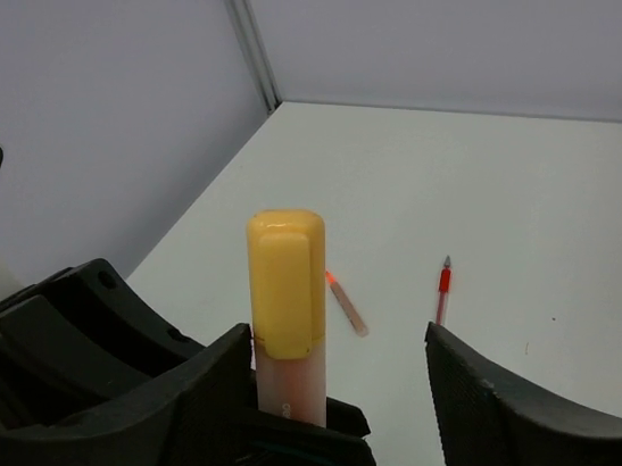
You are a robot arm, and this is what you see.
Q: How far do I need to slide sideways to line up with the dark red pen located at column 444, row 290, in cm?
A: Close to 11.6 cm to the right.
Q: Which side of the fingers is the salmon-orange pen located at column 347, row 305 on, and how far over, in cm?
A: Something like 0.9 cm to the right.
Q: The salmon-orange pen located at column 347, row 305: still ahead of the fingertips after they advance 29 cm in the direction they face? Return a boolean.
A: False
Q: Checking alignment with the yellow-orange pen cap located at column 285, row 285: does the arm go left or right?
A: Left for the yellow-orange pen cap located at column 285, row 285.
